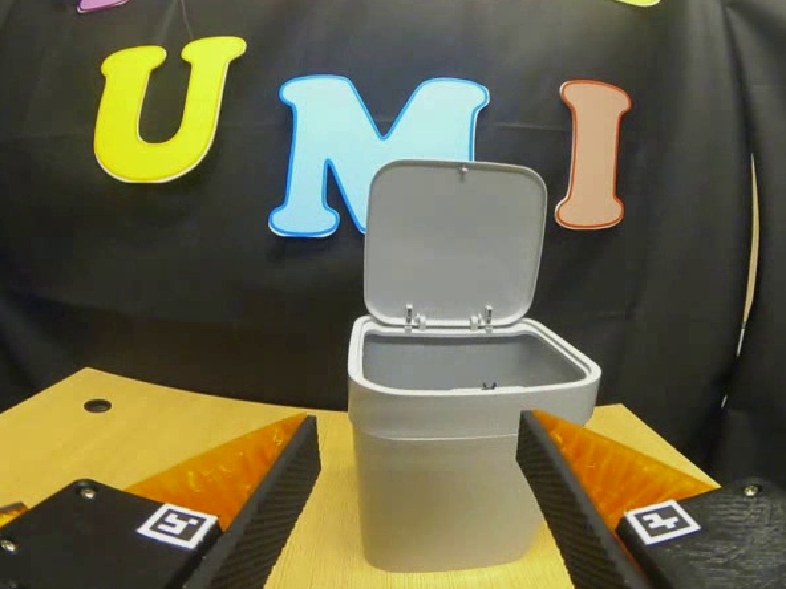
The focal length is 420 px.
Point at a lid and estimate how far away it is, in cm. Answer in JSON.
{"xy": [457, 211], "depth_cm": 43.7}
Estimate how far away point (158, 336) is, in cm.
66.8
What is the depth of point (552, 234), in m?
0.71
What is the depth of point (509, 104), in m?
0.67
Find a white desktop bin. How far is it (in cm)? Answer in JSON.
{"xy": [457, 364], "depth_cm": 46.6}
